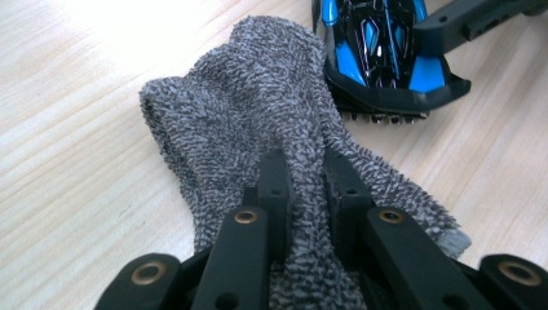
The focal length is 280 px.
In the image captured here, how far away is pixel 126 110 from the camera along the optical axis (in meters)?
0.151

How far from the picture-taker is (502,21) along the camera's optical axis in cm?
11.8

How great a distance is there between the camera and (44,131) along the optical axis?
14.3 cm

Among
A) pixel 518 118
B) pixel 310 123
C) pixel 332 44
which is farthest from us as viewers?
pixel 518 118

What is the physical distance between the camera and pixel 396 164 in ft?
0.474

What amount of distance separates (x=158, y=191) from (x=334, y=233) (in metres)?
0.091

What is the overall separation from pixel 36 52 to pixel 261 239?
0.625 ft

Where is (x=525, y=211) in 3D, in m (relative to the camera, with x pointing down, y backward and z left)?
(0.028, -0.137, -0.125)

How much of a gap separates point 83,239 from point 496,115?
22.6 centimetres

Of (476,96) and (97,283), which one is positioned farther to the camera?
(476,96)

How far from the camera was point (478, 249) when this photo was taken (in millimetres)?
128

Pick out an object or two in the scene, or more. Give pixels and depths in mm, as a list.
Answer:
- cloth [259, 122]: 99 mm
- toy car [381, 54]: 138 mm

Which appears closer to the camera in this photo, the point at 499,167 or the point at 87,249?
the point at 87,249

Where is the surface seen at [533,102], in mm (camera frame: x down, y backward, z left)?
(-31, -167, -156)

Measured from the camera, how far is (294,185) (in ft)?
0.280

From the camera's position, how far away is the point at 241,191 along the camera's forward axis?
9.9 cm

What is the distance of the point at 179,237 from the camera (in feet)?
0.409

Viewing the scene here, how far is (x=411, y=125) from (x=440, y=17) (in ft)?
0.186
